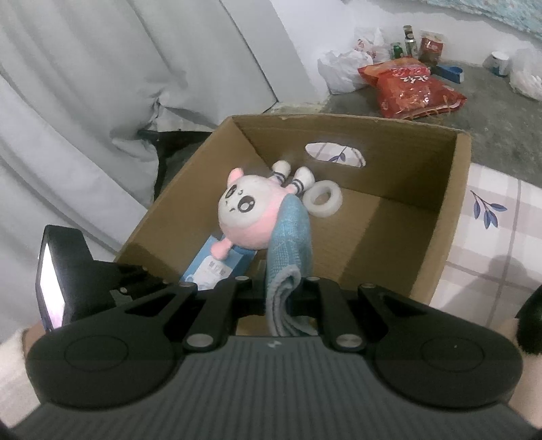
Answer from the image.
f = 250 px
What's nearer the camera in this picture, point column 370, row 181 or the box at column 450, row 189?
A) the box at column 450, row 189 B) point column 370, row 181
A
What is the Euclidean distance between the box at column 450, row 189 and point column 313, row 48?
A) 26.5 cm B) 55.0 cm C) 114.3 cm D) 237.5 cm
C
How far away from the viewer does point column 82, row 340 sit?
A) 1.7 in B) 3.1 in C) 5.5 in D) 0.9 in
A
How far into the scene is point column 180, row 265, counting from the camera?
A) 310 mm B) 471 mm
A
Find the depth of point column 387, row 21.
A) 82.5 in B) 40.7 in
B
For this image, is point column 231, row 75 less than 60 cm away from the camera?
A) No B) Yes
A
